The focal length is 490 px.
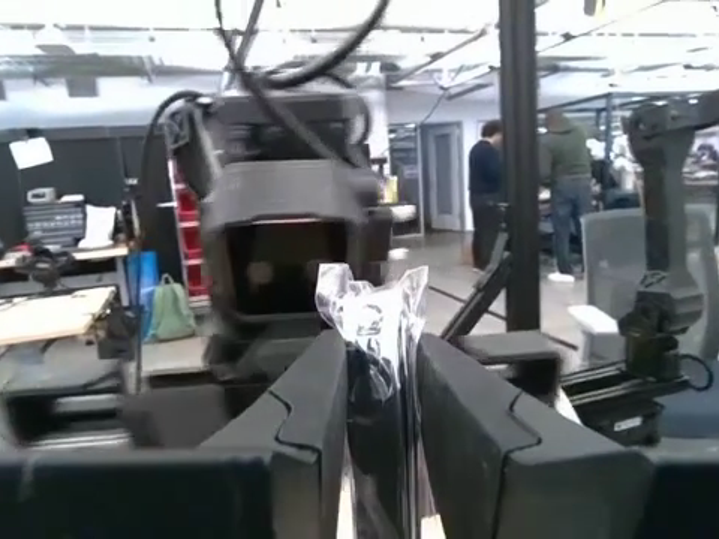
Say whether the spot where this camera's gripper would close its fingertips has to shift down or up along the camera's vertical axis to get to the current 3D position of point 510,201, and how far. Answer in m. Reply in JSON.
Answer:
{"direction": "up", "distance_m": 0.102}

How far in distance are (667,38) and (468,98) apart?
1972 millimetres

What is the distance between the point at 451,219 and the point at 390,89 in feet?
4.778

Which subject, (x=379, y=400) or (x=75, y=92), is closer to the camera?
(x=379, y=400)

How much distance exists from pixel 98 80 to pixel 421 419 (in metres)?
5.294

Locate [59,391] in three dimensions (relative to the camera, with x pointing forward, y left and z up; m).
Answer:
(0.149, 0.096, -0.039)

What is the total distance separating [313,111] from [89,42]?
4.952 metres

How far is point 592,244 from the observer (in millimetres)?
2020

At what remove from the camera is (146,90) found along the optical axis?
4595mm

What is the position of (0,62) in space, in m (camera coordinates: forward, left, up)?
(4.052, 3.124, 1.807)

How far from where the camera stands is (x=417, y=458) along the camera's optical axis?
105mm

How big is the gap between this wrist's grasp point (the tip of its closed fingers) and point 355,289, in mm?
19

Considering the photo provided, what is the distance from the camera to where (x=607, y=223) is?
2.023 meters

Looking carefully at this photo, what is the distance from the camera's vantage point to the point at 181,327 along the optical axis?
3.817 meters

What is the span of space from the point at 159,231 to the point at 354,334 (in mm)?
4083

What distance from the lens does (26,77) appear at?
4.162m

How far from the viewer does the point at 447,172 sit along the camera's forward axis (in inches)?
197.09

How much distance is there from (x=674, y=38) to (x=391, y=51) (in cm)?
274.0

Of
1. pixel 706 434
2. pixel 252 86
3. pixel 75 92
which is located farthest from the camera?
pixel 75 92

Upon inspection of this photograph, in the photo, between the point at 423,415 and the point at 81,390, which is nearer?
the point at 423,415

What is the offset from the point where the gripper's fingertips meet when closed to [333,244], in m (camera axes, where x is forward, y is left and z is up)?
(0.049, 0.014, 0.028)

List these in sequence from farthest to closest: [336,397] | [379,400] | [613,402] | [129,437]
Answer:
[613,402] > [129,437] > [379,400] > [336,397]

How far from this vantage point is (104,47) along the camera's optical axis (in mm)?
4161

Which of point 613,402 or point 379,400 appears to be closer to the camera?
point 379,400

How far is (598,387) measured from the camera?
0.741 m

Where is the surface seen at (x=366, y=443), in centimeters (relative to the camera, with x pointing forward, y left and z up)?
(10.5, -0.1, -3.8)

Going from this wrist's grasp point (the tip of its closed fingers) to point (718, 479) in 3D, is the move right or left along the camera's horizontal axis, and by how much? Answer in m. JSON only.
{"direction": "right", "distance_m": 0.021}
